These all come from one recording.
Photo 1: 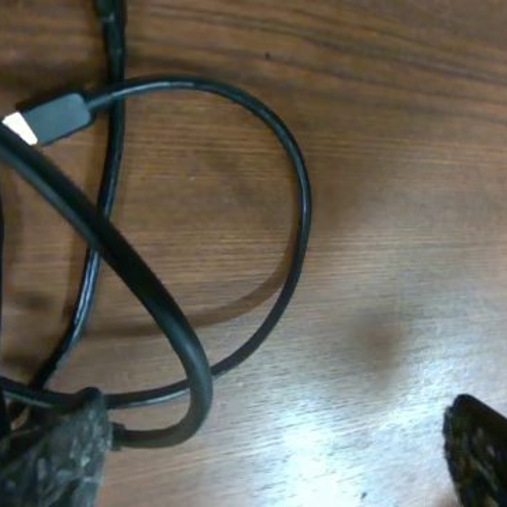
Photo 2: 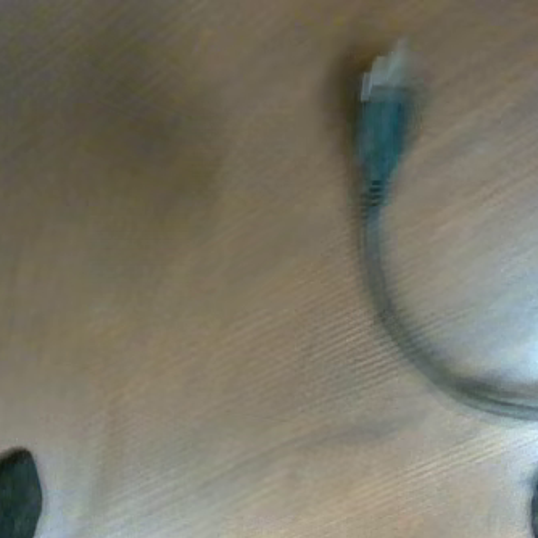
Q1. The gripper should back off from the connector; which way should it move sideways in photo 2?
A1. Left.

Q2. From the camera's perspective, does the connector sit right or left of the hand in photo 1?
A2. Left.

